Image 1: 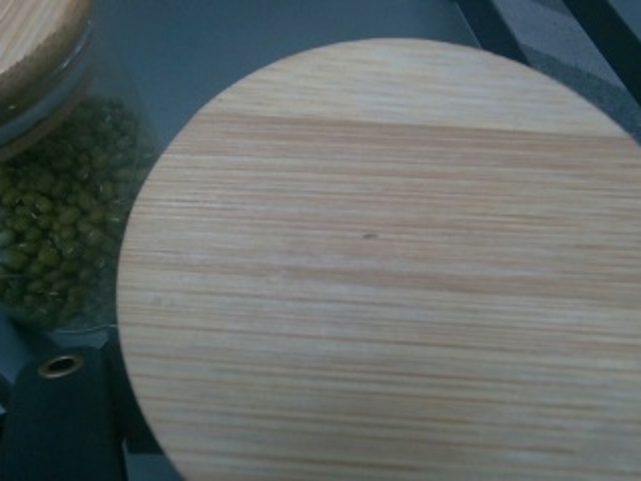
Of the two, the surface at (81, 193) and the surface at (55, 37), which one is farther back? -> the surface at (81, 193)
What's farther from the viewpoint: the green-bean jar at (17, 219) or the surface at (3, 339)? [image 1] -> the surface at (3, 339)
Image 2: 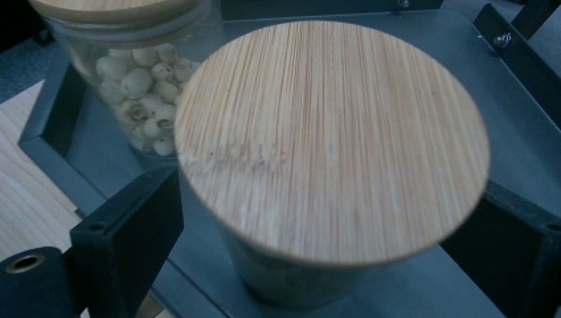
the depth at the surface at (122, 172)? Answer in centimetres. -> around 15.7 centimetres
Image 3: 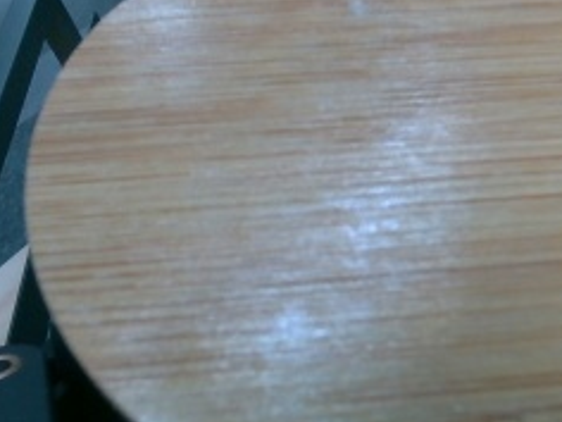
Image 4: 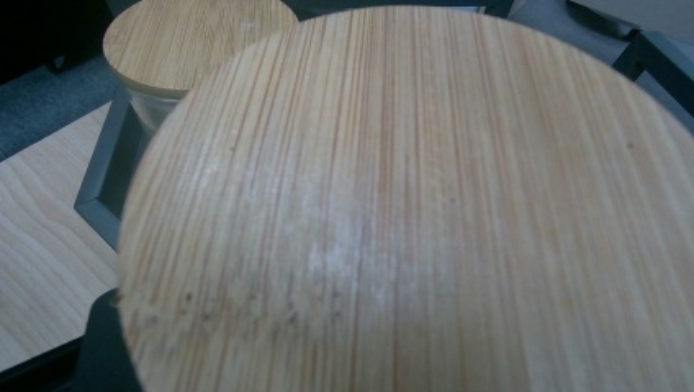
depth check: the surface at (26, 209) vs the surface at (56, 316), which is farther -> the surface at (26, 209)
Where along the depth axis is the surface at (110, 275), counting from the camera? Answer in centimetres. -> around 26.9 centimetres
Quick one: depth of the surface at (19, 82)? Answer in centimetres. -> around 118.2 centimetres
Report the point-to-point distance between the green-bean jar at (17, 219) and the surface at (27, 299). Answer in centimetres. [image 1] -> around 3.5 centimetres
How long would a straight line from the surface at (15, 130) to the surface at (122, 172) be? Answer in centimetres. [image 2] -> around 24.5 centimetres
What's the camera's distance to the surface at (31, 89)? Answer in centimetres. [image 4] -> around 116.8 centimetres
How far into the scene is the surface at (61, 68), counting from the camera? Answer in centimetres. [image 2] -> around 16.4 centimetres
